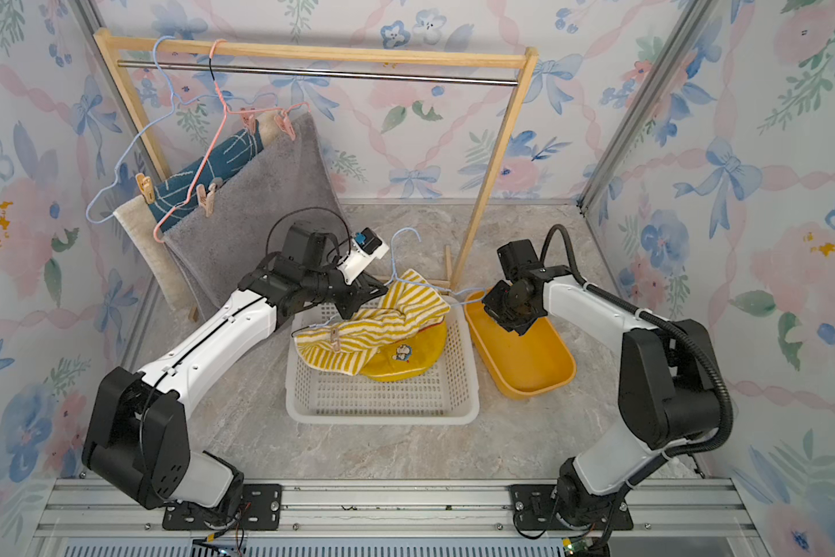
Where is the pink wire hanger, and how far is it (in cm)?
(189, 199), 65.5 cm
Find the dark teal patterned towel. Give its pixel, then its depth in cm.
(174, 194), 73.1 cm
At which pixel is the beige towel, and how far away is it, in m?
(138, 219), 0.713 m
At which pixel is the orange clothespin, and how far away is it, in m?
(144, 183), 0.666 m
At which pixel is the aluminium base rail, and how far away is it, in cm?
(378, 524), 74.8 cm
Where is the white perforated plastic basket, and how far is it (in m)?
(447, 392), 0.875 m
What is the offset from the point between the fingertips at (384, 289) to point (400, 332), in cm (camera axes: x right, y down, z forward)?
3.1, 8.3, 2.1
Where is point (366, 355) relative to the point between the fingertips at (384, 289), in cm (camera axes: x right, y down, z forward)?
-3.2, 14.0, 7.1
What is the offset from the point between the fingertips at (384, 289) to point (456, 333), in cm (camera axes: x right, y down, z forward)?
15.5, 10.1, 9.7
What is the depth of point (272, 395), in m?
0.888
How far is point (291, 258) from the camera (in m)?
0.640
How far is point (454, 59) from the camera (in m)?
0.578
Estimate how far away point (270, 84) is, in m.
0.997
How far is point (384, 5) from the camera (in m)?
0.871
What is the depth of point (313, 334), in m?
0.802
